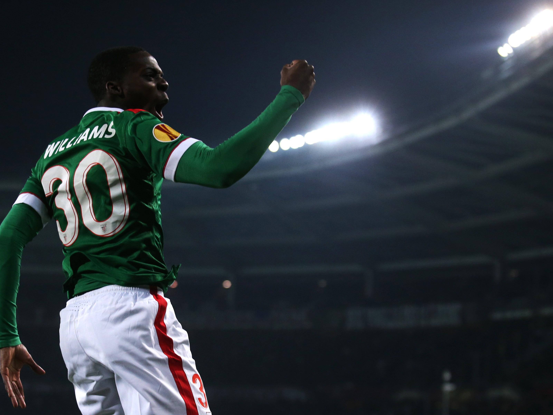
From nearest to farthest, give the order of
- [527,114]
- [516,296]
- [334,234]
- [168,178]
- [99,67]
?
[168,178] → [99,67] → [527,114] → [516,296] → [334,234]

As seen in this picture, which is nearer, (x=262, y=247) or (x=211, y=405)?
(x=211, y=405)

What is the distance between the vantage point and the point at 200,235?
33.1 meters

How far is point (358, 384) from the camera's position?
1082 inches

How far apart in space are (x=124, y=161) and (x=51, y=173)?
378 mm

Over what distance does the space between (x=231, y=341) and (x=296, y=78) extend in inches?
1194

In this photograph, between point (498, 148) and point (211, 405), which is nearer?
point (498, 148)

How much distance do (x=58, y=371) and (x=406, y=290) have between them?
18.0m

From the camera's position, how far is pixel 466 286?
29.7 metres

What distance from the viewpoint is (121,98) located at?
236 centimetres

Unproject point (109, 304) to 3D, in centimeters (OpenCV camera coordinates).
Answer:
(-56, 32, 203)

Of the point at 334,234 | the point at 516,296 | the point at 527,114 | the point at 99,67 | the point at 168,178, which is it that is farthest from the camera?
the point at 334,234

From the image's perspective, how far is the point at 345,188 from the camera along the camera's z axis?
2751 centimetres

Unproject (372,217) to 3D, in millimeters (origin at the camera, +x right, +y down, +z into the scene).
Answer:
(4654, 498, 29556)

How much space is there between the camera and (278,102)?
1.93 metres

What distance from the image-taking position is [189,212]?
3100 cm

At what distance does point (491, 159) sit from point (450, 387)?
29.9ft

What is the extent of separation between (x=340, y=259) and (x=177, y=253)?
9263 mm

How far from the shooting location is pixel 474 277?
3005cm

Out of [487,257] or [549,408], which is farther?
[487,257]

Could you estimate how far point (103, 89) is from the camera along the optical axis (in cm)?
238

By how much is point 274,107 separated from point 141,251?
69 centimetres

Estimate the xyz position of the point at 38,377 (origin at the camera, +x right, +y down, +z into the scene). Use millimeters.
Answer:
(-11726, 8376, 29834)
